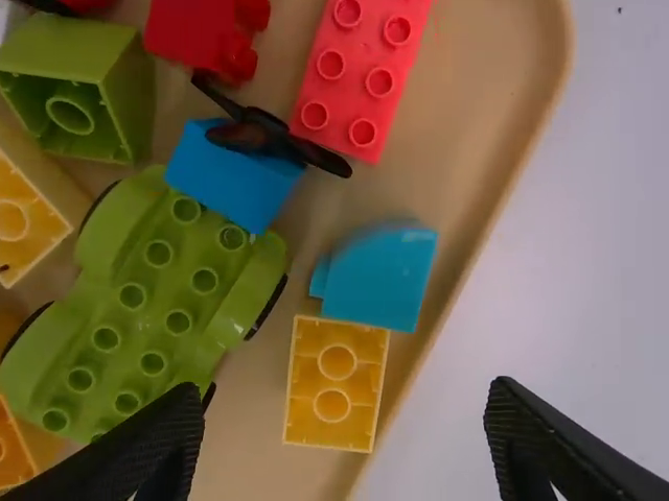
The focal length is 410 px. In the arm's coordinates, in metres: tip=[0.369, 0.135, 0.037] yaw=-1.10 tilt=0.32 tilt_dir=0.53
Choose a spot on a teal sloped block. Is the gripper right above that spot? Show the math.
Teal sloped block: at (378, 278)
Spot straight below the gripper: (347, 339)
Error right in the picture ~ 0.009 m
Error up in the picture ~ 0.024 m
Picture right, in the arm's axes = (cos(yaw), sin(yaw)) = (cos(-1.10), sin(-1.10)) = (0.454, -0.891)
Picture up, in the arm's axes = (-sin(yaw), cos(yaw)) = (0.891, 0.454)
Move = error right * picture right + error up * picture up = 0.009 * (0.454, -0.891) + 0.024 * (0.891, 0.454) = (0.025, 0.003) m
Target = tip + move = (0.369, 0.135) + (0.025, 0.003) = (0.394, 0.138) m
Distance to move = sqrt(0.025**2 + 0.003**2) = 0.025 m
Lined up (within 0.02 m)? 0.025 >= 0.02, so no
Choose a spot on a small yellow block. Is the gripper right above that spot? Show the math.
Small yellow block: at (336, 384)
Spot straight below the gripper: (347, 339)
Error right in the picture ~ -0.004 m
Error up in the picture ~ -0.017 m
Picture right, in the arm's axes = (cos(yaw), sin(yaw)) = (cos(-1.10), sin(-1.10)) = (0.454, -0.891)
Picture up, in the arm's axes = (-sin(yaw), cos(yaw)) = (0.891, 0.454)
Move = error right * picture right + error up * picture up = -0.004 * (0.454, -0.891) + (-0.017) * (0.891, 0.454) = (-0.017, -0.004) m
Target = tip + move = (0.369, 0.135) + (-0.017, -0.004) = (0.352, 0.131) m
Distance to move = sqrt((-0.017)**2 + (-0.004)**2) = 0.017 m
Lined up (within 0.02 m)? 0.017 < 0.02, so yes
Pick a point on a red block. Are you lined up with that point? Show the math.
Red block: at (362, 73)
Spot straight below the gripper: (347, 339)
Error right in the picture ~ 0.004 m
Error up in the picture ~ 0.087 m
Picture right, in the arm's axes = (cos(yaw), sin(yaw)) = (cos(-1.10), sin(-1.10)) = (0.454, -0.891)
Picture up, in the arm's axes = (-sin(yaw), cos(yaw)) = (0.891, 0.454)
Move = error right * picture right + error up * picture up = 0.004 * (0.454, -0.891) + 0.087 * (0.891, 0.454) = (0.079, 0.036) m
Target = tip + move = (0.369, 0.135) + (0.079, 0.036) = (0.448, 0.171) m
Distance to move = sqrt(0.079**2 + 0.036**2) = 0.087 m
Lined up (within 0.02 m)? 0.087 >= 0.02, so no
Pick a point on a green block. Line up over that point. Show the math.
Green block: at (79, 88)
Spot straight below the gripper: (347, 339)
Error right in the picture ~ -0.079 m
Error up in the picture ~ 0.079 m
Picture right, in the arm's axes = (cos(yaw), sin(yaw)) = (cos(-1.10), sin(-1.10)) = (0.454, -0.891)
Picture up, in the arm's axes = (-sin(yaw), cos(yaw)) = (0.891, 0.454)
Move = error right * picture right + error up * picture up = -0.079 * (0.454, -0.891) + 0.079 * (0.891, 0.454) = (0.035, 0.106) m
Target = tip + move = (0.369, 0.135) + (0.035, 0.106) = (0.404, 0.241) m
Distance to move = sqrt(0.035**2 + 0.106**2) = 0.112 m
Already lined up (within 0.02 m)? 0.112 >= 0.02, so no
